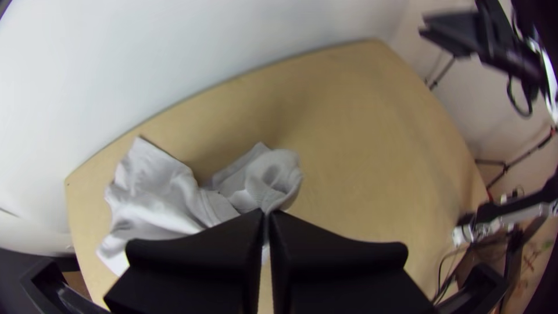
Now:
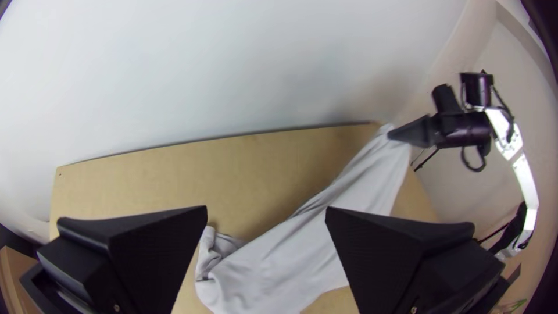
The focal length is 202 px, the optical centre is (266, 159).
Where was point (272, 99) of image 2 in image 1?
[243, 36]
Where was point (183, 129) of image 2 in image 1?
[162, 95]
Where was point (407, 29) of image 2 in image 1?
out of view
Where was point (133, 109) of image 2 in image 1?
[106, 96]
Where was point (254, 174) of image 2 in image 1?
[243, 117]
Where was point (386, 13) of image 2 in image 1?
out of view
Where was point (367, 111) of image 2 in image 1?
[360, 28]
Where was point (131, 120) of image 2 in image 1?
[108, 107]
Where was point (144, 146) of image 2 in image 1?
[132, 126]
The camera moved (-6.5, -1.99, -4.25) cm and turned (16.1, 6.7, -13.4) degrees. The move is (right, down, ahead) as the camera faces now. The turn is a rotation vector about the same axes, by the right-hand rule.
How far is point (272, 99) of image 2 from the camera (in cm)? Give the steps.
Match in image 1: (243, 36)
Lens distortion: too large to triangulate
Depth ≈ 51.2 cm
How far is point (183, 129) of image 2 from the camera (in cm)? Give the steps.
Match in image 1: (162, 95)
Lens distortion: too large to triangulate
Depth ≈ 47.2 cm
